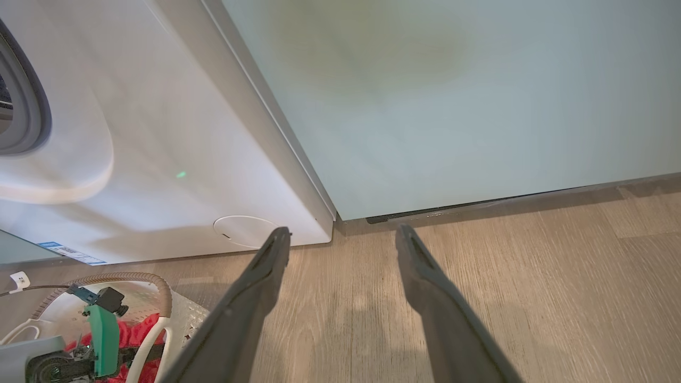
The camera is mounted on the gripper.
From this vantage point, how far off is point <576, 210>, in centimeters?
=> Approx. 37.0 cm.
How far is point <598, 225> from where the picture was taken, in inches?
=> Approx. 13.8 in.
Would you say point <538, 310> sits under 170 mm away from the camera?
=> No.
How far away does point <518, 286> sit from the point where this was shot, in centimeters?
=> Approx. 33.8 cm.
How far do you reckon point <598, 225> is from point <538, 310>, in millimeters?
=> Approx. 156 mm.
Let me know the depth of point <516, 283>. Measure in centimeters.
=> Approx. 34.2 cm.
